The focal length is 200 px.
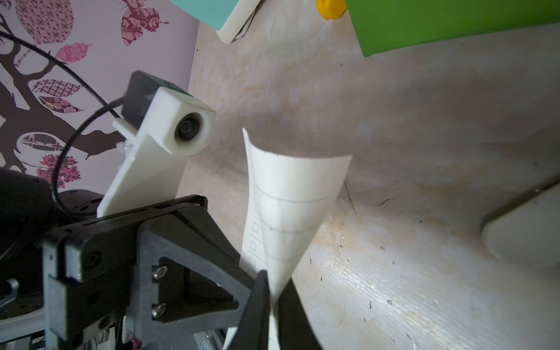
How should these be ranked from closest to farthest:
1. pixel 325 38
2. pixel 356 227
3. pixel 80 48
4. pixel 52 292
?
1. pixel 52 292
2. pixel 356 227
3. pixel 325 38
4. pixel 80 48

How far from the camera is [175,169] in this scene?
0.14 m

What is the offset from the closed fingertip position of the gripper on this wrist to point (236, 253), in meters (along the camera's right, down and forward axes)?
(-0.024, -0.002, 0.027)

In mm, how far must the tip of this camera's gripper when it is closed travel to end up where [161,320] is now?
75

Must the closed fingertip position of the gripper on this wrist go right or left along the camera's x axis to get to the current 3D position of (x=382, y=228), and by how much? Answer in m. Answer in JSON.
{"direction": "right", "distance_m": 0.095}

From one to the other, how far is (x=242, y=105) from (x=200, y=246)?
1.010 feet

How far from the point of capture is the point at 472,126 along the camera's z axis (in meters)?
0.14

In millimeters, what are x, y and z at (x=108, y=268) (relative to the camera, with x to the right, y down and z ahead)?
(-87, 49, 103)

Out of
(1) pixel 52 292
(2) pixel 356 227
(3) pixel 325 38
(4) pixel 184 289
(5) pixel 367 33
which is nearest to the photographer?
(1) pixel 52 292

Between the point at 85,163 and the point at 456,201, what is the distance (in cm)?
78.0

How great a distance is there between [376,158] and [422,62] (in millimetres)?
82

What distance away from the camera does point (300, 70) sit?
271 mm

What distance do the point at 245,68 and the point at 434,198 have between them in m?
0.36

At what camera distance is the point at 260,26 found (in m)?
0.36

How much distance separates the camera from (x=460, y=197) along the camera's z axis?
0.451ft

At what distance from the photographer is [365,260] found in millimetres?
180

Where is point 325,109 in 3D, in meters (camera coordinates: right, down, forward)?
(0.062, -0.066, 0.232)

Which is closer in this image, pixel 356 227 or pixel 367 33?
pixel 367 33

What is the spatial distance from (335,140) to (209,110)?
142mm

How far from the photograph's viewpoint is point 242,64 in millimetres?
396

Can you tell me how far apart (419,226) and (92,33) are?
0.80 metres

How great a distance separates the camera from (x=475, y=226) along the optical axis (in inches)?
5.15

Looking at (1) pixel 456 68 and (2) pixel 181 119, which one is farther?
(1) pixel 456 68

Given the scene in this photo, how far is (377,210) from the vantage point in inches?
6.98

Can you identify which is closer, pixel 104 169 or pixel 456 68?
pixel 456 68

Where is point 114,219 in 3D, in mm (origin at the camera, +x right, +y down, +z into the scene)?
(-94, 28, 115)

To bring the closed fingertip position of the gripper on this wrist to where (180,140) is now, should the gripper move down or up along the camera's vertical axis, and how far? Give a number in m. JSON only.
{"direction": "up", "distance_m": 0.068}
